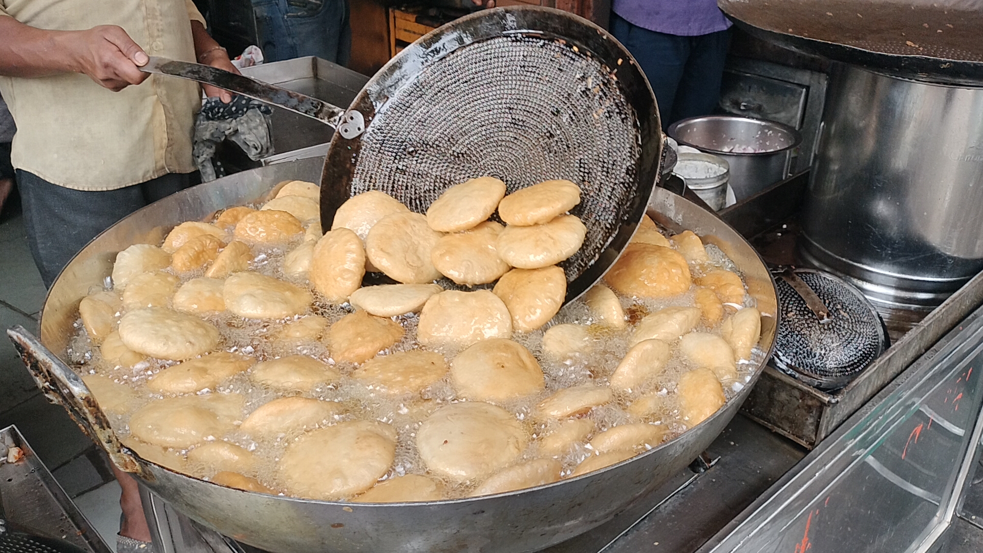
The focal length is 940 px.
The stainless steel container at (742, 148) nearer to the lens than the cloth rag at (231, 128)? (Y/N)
N.
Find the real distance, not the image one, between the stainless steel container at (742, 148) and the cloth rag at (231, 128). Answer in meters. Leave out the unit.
1.130
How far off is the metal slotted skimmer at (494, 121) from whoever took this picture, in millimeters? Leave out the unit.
1232
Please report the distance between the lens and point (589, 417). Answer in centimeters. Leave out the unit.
104.0
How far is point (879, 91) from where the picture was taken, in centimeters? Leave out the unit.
136.9
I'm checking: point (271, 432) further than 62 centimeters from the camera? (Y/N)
Y.
